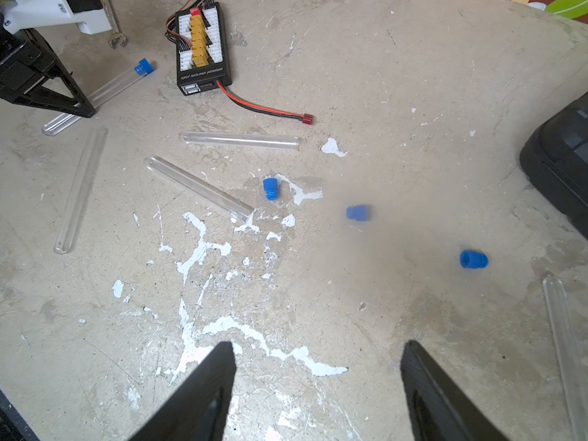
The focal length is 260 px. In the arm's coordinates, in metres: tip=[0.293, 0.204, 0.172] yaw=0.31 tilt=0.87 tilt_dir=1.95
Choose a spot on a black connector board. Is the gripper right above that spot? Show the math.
Black connector board: at (197, 55)
Where the gripper would land: (329, 339)
Gap right in the picture ≈ -0.171 m
Gap up in the picture ≈ 0.316 m
Picture right, in the arm's axes = (cos(yaw), sin(yaw)) = (cos(0.31), sin(0.31)) = (0.952, 0.305)
Picture up, in the arm's axes = (-sin(yaw), cos(yaw)) = (-0.305, 0.952)
Move = gap right * picture right + gap up * picture up = -0.171 * (0.952, 0.305) + 0.316 * (-0.305, 0.952) = (-0.259, 0.249) m
Goal = tip + move = (0.293, 0.204) + (-0.259, 0.249) = (0.034, 0.453) m
Distance to move = sqrt((-0.259)^2 + 0.249^2) = 0.359 m
Lined up (within 0.02 m)? 0.359 >= 0.02, so no
